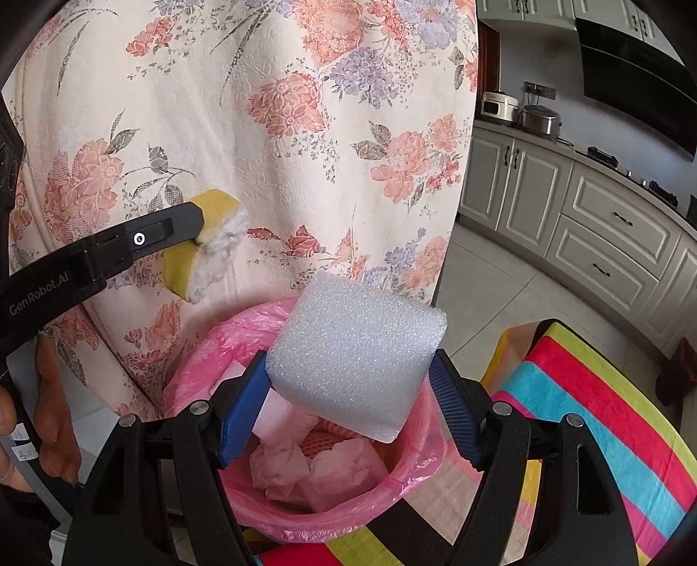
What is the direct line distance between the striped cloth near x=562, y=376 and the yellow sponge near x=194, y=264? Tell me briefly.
0.422 metres
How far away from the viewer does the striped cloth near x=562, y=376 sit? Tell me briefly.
Roughly 0.266 metres.
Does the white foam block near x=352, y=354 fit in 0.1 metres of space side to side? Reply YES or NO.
YES.
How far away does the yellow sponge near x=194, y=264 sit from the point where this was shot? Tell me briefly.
It's about 0.131 metres away.
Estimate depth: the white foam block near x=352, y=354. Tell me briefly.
It's about 0.110 metres away.
